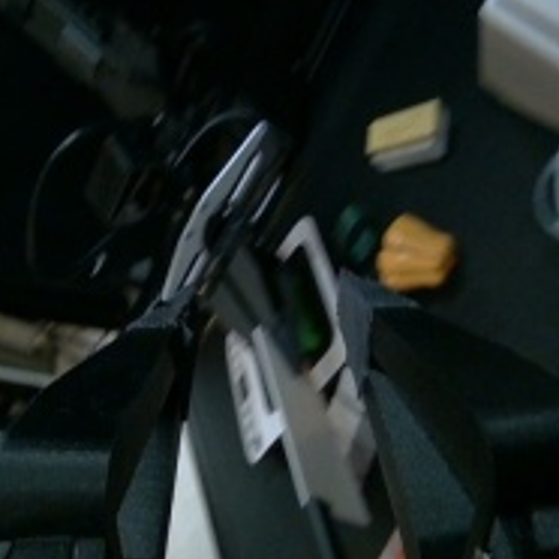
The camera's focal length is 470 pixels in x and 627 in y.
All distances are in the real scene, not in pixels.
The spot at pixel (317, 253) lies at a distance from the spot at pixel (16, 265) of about 0.535 m.
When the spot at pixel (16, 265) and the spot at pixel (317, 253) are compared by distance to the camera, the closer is the spot at pixel (317, 253).
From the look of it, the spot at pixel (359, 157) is 0.532 m from the camera.
